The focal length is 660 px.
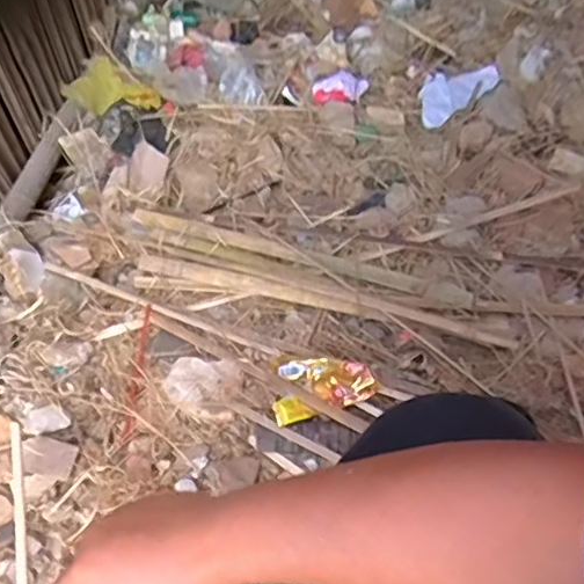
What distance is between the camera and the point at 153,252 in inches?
42.59

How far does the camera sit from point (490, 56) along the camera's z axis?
137.1 centimetres

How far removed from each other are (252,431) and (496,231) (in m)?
0.510

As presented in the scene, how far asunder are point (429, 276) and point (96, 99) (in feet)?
2.437

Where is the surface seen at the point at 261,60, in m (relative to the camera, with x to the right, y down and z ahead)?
(-0.063, -0.454, 1.375)

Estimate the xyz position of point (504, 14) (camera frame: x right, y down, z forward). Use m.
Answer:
(0.450, -0.582, 1.501)

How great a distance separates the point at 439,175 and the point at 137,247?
20.71 inches

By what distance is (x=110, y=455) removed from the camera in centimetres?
87.3

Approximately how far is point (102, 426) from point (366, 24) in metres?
1.014

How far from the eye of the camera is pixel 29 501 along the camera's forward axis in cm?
82.0

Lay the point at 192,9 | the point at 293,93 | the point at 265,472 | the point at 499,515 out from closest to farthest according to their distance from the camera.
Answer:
1. the point at 499,515
2. the point at 265,472
3. the point at 293,93
4. the point at 192,9

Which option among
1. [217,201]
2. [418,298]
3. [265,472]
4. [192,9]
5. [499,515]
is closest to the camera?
[499,515]

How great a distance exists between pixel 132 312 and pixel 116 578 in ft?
2.189

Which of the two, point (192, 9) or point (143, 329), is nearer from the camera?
point (143, 329)

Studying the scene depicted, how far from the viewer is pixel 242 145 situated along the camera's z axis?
1.230m

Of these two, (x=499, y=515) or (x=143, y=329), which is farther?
(x=143, y=329)

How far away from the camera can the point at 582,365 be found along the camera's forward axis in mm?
923

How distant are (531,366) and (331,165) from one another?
1.655ft

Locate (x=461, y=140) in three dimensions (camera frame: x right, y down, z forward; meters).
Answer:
(0.299, -0.263, 1.220)

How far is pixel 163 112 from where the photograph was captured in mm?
1292

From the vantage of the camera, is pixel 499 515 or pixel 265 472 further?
pixel 265 472

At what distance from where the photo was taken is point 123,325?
99.4 cm

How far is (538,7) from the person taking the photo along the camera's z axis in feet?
4.872
